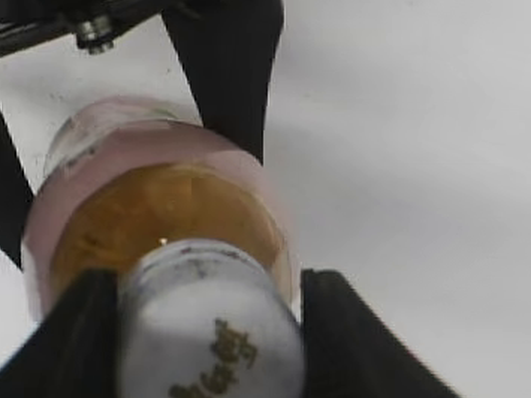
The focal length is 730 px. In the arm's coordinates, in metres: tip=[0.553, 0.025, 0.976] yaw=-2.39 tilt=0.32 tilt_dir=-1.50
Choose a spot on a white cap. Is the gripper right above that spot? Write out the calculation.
White cap: pixel (211, 370)
Where the gripper would land: (211, 328)
Gap right in the image ~ -0.002 m
Gap up in the image ~ -0.002 m
Image right, in the arm's axes = (cos(yaw), sin(yaw)) = (cos(-2.39), sin(-2.39)) = (-0.731, -0.683)
Image up, in the arm's axes = (-sin(yaw), cos(yaw)) = (0.683, -0.731)
Move = gap right * image right + gap up * image up = -0.002 * (-0.731, -0.683) + (-0.002) * (0.683, -0.731) = (0.000, 0.003) m
Goal = tip + move = (0.553, 0.025) + (0.000, 0.003) = (0.553, 0.028) m
Length of the move = sqrt(0.000**2 + 0.003**2) = 0.003 m
Lined up (within 0.02 m)? 0.003 < 0.02, so yes
